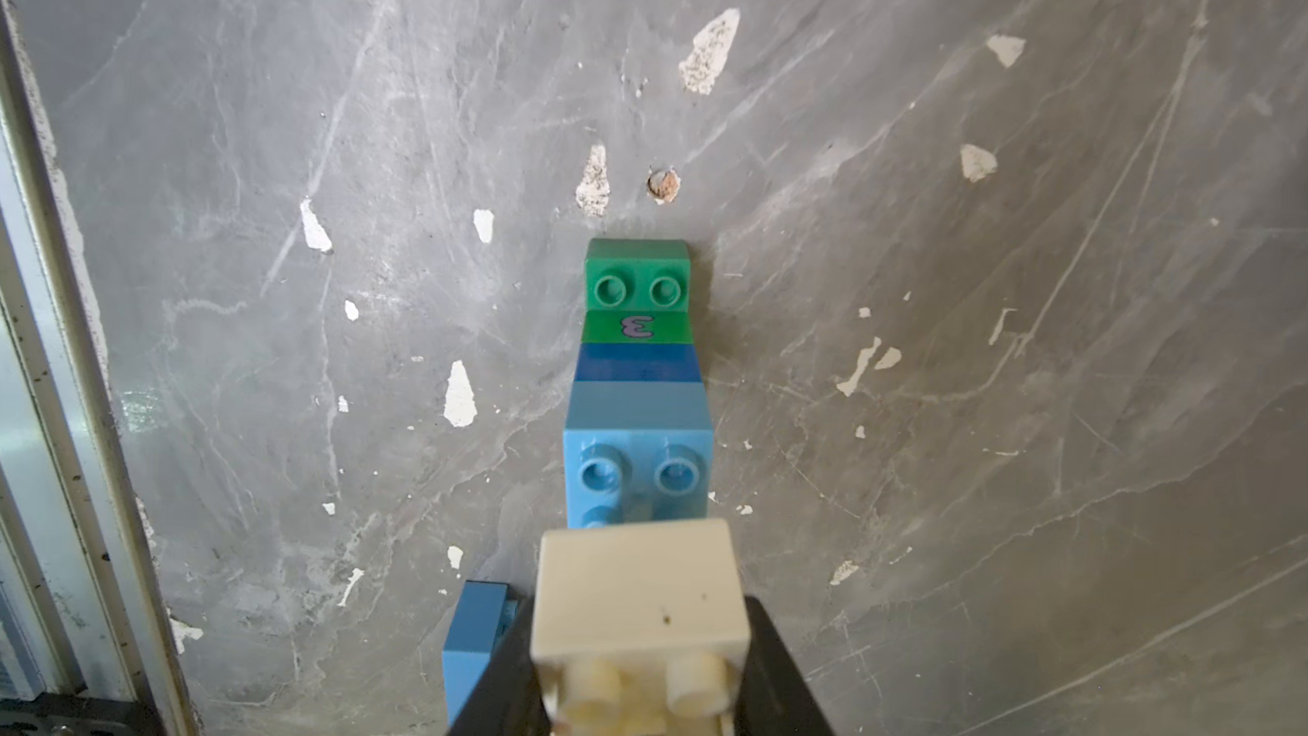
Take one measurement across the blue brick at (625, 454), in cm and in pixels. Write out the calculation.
Real size ≈ 3.2 cm
Edges: (564, 454), (712, 454)
Size in pixels = 712 − 564 = 148 px
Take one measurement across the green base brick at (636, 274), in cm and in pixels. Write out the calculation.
Real size ≈ 3.2 cm
Edges: (585, 274), (689, 275)
Size in pixels = √((689 − 585)² + (275 − 274)²) = 104 px
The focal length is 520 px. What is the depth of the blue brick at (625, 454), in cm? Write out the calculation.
Depth = focal length × real size / size in pixels = 520 × 3.2 / 148 = 11.2 cm
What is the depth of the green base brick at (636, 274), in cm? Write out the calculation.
Depth = focal length × real size / size in pixels = 520 × 3.2 / 104 = 16.0 cm
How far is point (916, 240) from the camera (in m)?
0.174
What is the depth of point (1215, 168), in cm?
16.6
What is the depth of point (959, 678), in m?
0.268
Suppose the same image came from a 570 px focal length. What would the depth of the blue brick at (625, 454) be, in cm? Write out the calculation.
Depth = focal length × real size / size in pixels = 570 × 3.2 / 148 = 12.3 cm
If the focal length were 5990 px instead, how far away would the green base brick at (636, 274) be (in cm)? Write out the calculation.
Depth = focal length × real size / size in pixels = 5990 × 3.2 / 104 = 184.3 cm
